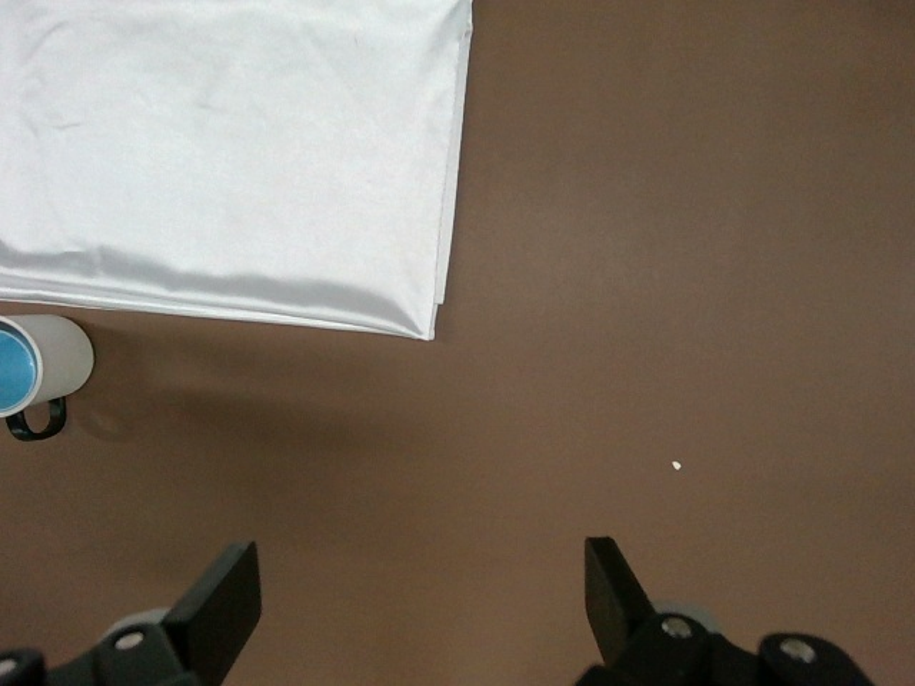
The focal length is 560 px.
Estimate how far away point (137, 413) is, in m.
0.58
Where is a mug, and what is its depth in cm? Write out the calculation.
Position in the image: (65, 350)
Edges: (47, 315), (47, 438)
Span in the image = 438 - 315 = 123 px
Physical span ≈ 12.7 cm
Depth = focal length * physical span / span in the image = 560 * 12.7 / 123 = 57.8 cm
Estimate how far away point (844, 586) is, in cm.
60.8
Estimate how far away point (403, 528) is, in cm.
59.5
